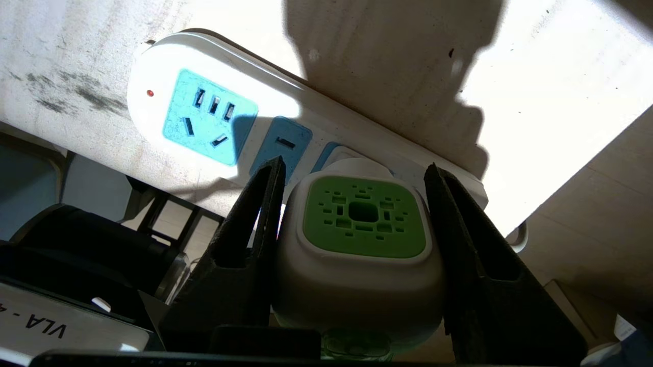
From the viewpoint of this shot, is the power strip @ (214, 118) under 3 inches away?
nope

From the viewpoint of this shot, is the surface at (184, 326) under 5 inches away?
yep

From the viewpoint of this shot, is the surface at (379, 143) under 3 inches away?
nope

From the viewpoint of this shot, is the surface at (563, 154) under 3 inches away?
nope

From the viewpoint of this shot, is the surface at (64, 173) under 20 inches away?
nope

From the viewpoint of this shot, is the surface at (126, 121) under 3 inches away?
nope

